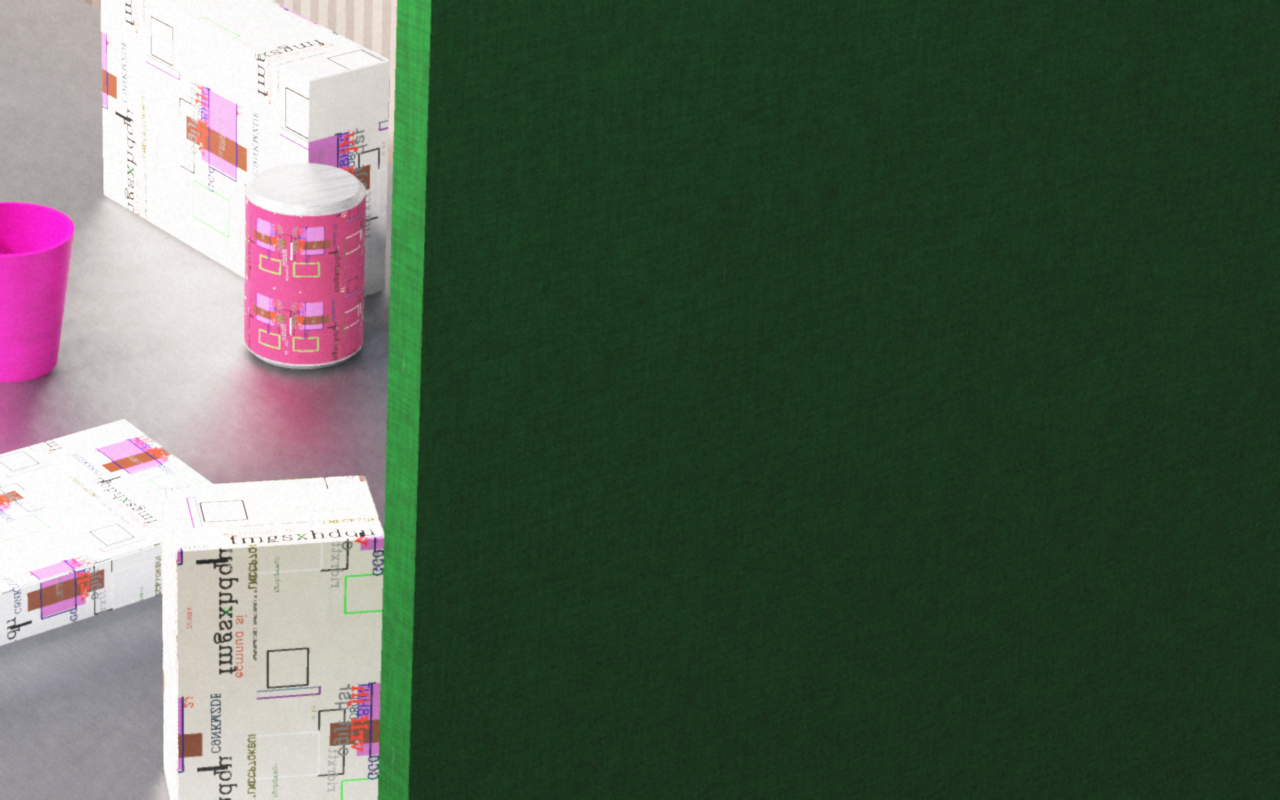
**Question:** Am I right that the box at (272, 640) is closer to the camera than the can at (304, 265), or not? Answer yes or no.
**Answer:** yes

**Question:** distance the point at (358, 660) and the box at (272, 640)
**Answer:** about 4 centimeters

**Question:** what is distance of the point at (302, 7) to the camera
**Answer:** about 283 centimeters

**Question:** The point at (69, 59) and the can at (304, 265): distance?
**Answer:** about 55 centimeters

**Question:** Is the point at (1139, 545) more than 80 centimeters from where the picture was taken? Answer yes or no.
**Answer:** yes

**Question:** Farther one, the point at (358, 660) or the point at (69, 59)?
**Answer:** the point at (69, 59)

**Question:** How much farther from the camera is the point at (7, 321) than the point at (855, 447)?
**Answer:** about 58 centimeters

